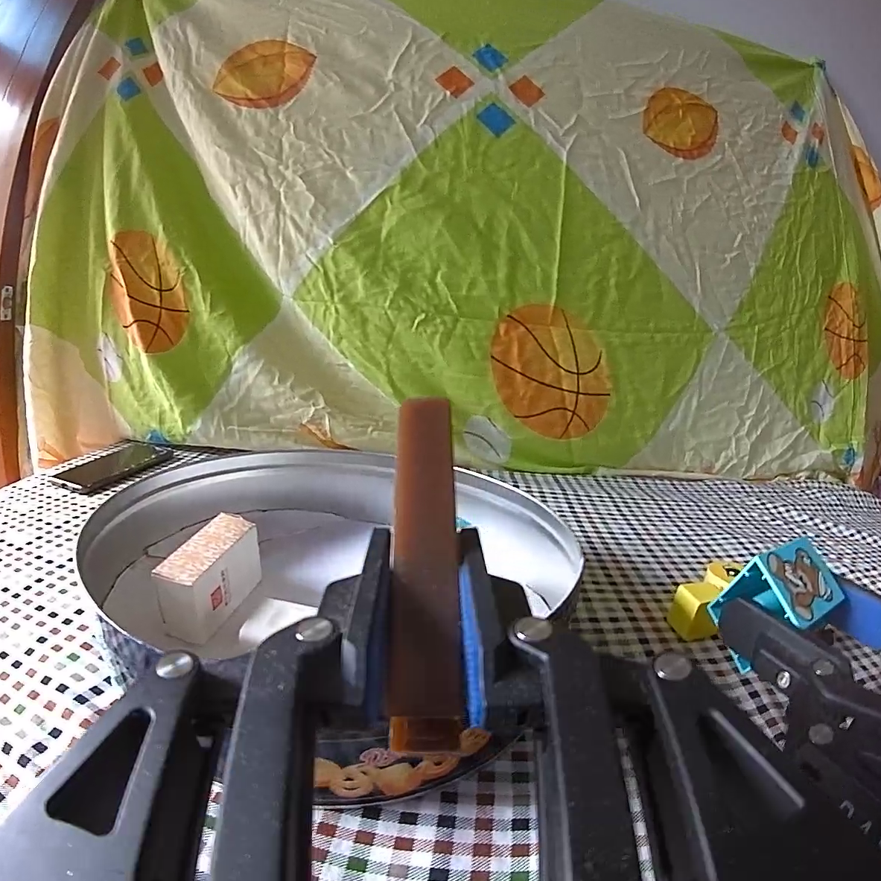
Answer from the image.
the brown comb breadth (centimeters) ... 1.5
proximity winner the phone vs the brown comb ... brown comb
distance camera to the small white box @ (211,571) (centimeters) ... 20.6
